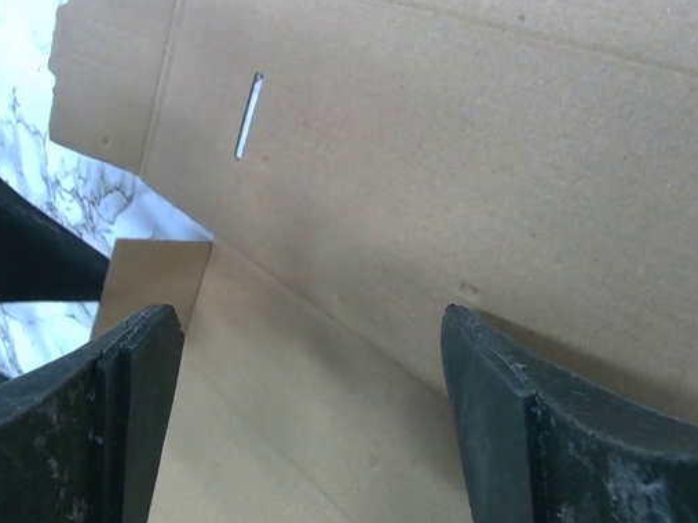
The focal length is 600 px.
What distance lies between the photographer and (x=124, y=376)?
10.8 cm

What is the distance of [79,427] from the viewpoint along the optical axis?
0.090 m

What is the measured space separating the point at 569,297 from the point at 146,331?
93 mm

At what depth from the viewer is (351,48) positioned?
0.568 ft

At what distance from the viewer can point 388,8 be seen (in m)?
0.165

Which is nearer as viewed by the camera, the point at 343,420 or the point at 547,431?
the point at 547,431

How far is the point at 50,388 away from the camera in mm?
88

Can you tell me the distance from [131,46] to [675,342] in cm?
22.5

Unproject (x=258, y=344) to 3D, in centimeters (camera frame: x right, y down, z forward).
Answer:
(-3.1, 2.8, 20.3)

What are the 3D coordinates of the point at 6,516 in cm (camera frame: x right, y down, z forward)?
(-4.1, 3.0, 7.0)

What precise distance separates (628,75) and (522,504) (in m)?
0.090

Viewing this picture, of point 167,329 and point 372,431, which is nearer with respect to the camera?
point 167,329

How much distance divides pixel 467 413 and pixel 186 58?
0.567 ft

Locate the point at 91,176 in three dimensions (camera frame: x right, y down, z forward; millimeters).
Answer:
(-123, -40, 278)

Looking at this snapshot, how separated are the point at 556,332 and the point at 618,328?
1.3 centimetres

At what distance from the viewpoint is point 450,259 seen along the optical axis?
0.155 meters

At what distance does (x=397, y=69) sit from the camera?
16.4 centimetres

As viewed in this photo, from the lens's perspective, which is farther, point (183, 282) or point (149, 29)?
point (149, 29)

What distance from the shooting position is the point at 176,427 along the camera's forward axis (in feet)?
0.776

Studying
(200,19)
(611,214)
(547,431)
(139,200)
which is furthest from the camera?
(139,200)

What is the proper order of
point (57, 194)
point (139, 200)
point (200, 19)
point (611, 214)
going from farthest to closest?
point (57, 194)
point (139, 200)
point (200, 19)
point (611, 214)

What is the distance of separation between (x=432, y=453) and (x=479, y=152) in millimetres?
80

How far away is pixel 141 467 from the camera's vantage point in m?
0.119
